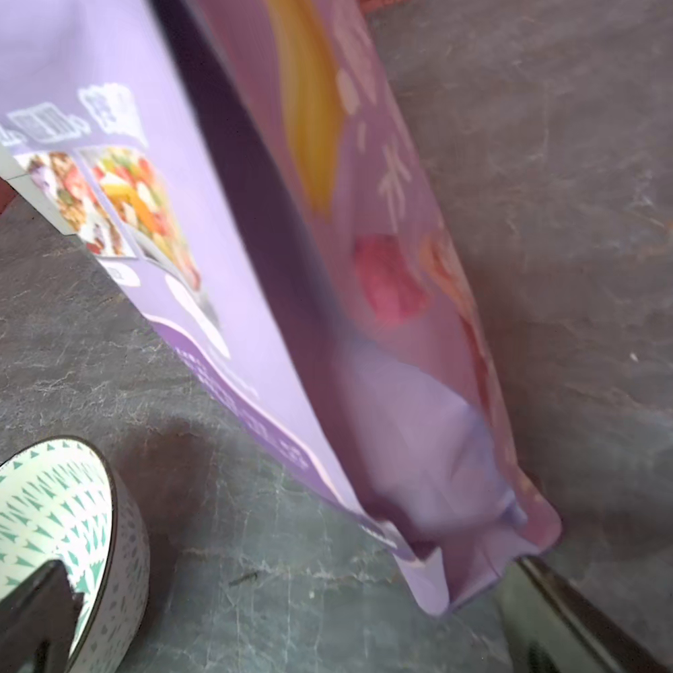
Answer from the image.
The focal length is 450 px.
Input: which way to nudge the arm for the purple pouch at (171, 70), left or right
Output: Left.
Input: Need the vertical delta between the gripper's pointing axis and the purple pouch in tool coordinates. No need to be exact.
Output: Up 9 centimetres.
Input: How far off is the purple pouch from whoever took this picture? No need to be exact.
Output: 6 centimetres.
